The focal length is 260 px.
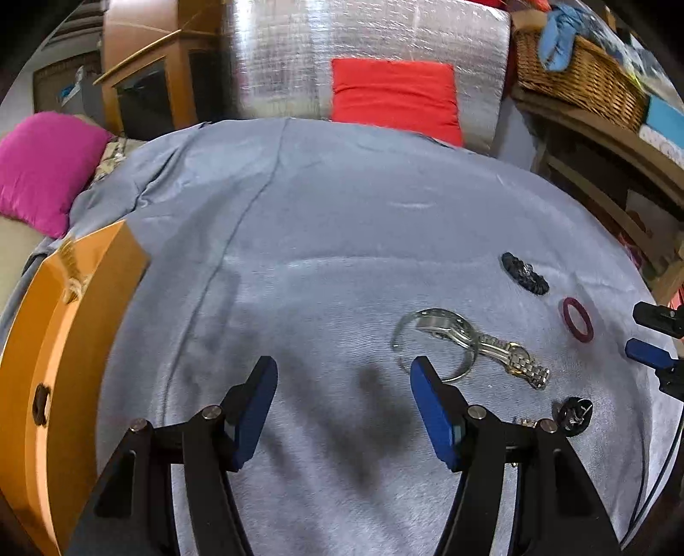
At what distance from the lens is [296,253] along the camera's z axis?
0.857 feet

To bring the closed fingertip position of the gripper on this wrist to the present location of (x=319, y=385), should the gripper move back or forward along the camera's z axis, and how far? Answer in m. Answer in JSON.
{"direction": "forward", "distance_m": 0.034}

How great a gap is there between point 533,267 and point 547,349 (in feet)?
0.369

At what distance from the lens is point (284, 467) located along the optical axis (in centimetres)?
12.5

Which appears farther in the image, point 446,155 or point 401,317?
point 446,155

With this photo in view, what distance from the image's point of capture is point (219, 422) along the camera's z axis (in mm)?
69

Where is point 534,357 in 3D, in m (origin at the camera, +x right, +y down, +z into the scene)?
(0.155, 0.051, 0.164)

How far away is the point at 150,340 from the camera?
0.176m

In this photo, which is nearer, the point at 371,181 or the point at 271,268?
the point at 271,268

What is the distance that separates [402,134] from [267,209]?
17.96 inches

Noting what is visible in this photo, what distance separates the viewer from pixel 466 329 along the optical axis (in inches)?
7.21

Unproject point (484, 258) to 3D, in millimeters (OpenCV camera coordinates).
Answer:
(150, -37, 244)

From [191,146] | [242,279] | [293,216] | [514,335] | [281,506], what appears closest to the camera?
[281,506]

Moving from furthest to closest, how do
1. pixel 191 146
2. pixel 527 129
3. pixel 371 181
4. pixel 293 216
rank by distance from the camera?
pixel 527 129, pixel 191 146, pixel 371 181, pixel 293 216

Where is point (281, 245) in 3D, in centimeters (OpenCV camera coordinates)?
(-6.4, -5.2, 27.3)

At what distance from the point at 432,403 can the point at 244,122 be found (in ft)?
2.194

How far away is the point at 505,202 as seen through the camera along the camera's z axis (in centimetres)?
34.9

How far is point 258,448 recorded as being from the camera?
5.22 inches

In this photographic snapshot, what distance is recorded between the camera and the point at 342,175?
405 millimetres

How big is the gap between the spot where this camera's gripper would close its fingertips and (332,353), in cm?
5.3

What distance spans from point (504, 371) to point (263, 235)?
27.4 centimetres

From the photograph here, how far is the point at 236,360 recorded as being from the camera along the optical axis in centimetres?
18.0

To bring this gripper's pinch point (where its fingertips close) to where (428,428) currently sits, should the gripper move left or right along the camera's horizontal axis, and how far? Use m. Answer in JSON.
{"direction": "right", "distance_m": 0.033}

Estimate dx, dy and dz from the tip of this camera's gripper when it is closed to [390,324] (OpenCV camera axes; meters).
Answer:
(0.037, -0.011, 0.065)

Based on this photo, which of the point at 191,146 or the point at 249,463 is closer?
the point at 249,463

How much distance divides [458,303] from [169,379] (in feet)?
0.782

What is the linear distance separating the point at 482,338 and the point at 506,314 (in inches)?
1.62
